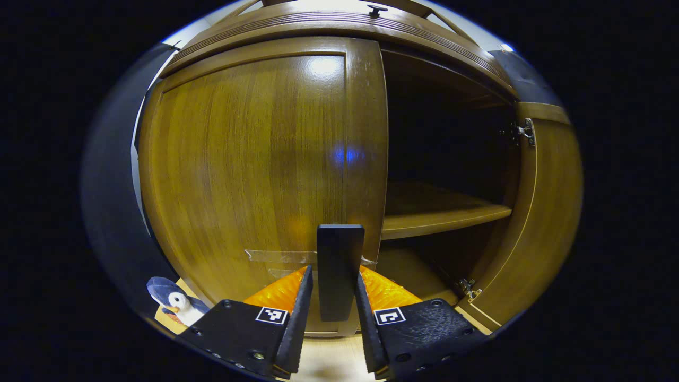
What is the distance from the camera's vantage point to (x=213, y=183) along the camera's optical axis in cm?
11.9

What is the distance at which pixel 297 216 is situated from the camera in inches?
5.35

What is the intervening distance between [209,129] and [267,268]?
0.161m

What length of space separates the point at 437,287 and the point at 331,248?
1.356 ft

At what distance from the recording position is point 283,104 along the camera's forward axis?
10.9 cm

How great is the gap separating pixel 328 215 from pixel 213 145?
12.1 cm

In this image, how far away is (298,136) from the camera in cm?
11.8

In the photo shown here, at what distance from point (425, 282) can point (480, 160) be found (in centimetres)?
36.7

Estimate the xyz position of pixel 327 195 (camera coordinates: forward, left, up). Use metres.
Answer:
(0.133, 0.009, -0.003)

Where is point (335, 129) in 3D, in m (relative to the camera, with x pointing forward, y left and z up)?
(0.120, 0.002, 0.054)

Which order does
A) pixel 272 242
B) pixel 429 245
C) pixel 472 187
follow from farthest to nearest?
1. pixel 429 245
2. pixel 472 187
3. pixel 272 242

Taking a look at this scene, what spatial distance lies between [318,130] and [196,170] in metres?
0.117

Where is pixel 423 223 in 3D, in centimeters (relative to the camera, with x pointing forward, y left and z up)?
(16.1, -9.0, -3.7)

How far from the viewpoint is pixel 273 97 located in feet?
0.348

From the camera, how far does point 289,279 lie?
0.352 ft

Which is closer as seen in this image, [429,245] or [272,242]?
[272,242]

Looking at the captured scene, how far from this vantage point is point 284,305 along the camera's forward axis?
75 millimetres

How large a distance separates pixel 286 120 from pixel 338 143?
0.045m

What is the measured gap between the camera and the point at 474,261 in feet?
0.798

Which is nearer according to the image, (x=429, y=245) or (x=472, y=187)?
(x=472, y=187)

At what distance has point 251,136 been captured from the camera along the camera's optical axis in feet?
0.371

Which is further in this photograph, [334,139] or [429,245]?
[429,245]

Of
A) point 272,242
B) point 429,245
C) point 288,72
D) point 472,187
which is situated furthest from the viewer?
point 429,245
